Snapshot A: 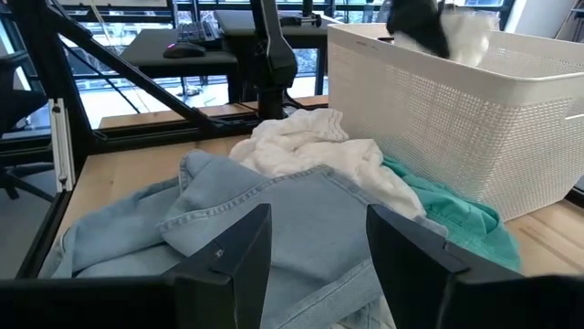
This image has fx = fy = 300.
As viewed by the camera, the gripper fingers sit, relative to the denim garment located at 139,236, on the right.
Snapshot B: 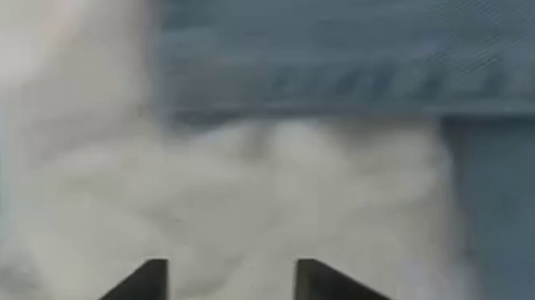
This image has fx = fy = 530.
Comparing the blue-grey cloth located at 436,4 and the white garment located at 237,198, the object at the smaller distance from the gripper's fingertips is the white garment.
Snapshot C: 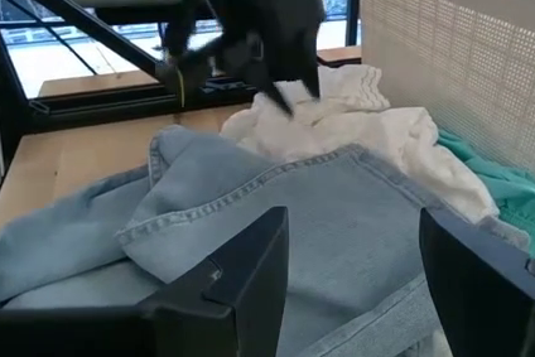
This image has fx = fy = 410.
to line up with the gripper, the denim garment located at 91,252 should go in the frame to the right.
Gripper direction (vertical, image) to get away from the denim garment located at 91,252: up.
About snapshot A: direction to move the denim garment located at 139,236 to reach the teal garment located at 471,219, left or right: right
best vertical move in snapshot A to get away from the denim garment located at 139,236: up
